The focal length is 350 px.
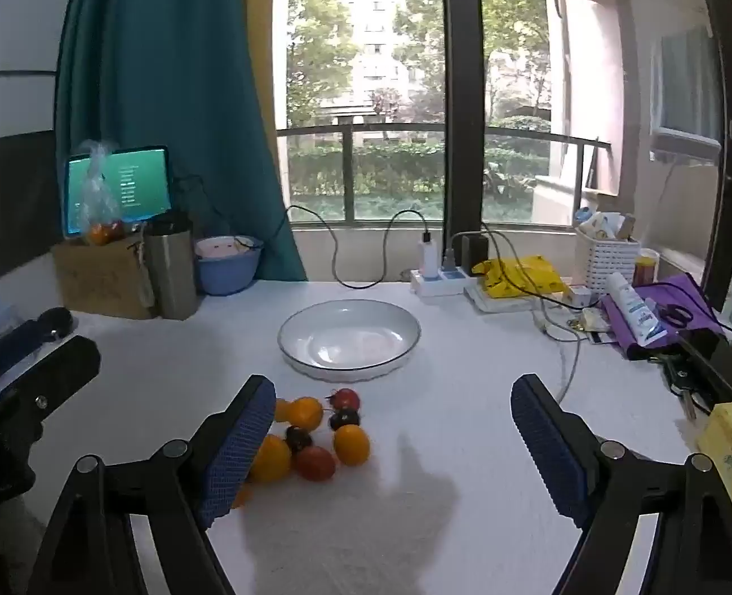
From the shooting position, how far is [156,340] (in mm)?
452

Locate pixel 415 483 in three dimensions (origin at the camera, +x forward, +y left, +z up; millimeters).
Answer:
(252, -37, -151)

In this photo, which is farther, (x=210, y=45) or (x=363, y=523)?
(x=210, y=45)

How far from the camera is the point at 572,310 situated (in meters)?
0.48

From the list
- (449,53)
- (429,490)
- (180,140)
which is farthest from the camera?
(180,140)

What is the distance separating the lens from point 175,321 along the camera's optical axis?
1.666 feet

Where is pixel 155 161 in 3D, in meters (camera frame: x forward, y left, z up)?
(0.586, 0.443, 0.273)

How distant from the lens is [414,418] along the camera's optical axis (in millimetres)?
323

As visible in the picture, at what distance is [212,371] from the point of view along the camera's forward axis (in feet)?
1.29

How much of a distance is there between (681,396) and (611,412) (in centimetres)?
10.9

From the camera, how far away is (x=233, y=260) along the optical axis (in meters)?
0.56

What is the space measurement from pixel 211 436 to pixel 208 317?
19.62 inches

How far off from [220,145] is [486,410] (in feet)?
2.10

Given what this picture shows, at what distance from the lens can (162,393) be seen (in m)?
0.35

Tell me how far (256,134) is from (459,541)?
0.60 meters

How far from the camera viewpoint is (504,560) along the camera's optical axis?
6.87 inches

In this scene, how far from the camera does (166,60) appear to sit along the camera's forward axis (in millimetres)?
507

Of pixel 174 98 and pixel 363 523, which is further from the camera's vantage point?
pixel 174 98

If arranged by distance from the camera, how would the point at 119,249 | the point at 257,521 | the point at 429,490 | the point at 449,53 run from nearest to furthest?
the point at 257,521, the point at 429,490, the point at 119,249, the point at 449,53

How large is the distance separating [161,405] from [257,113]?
1.484 ft

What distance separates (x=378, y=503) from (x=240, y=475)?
0.19 m

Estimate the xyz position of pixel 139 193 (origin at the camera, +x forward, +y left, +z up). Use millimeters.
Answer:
(564, 457, 199)
